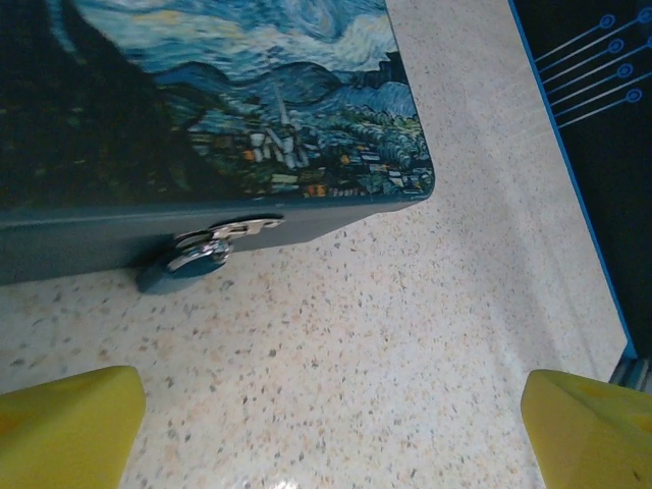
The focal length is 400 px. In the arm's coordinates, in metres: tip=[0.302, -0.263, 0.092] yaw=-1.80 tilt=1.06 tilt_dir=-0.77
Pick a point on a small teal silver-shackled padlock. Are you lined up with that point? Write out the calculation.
Small teal silver-shackled padlock: pixel (200, 252)
Where the gripper would land, going straight down: (189, 391)
Gap right in the picture: about -0.020 m, ignoring height (the point only appears right of the landing spot because of the viewpoint)
Gap up in the picture: about 0.040 m
Picture right, in the arm's axes = (cos(yaw), sin(yaw)) = (cos(-1.80), sin(-1.80)) = (-0.227, -0.974)
Picture up, in the arm's axes = (-sin(yaw), cos(yaw)) = (0.974, -0.227)
Move = gap right * picture right + gap up * picture up = -0.020 * (-0.227, -0.974) + 0.040 * (0.974, -0.227) = (0.044, 0.010) m
Goal = tip + move = (0.302, -0.263) + (0.044, 0.010) = (0.346, -0.253) m
Distance to move = sqrt(0.044^2 + 0.010^2) = 0.045 m
Lined up (within 0.02 m)? 0.045 >= 0.02, so no
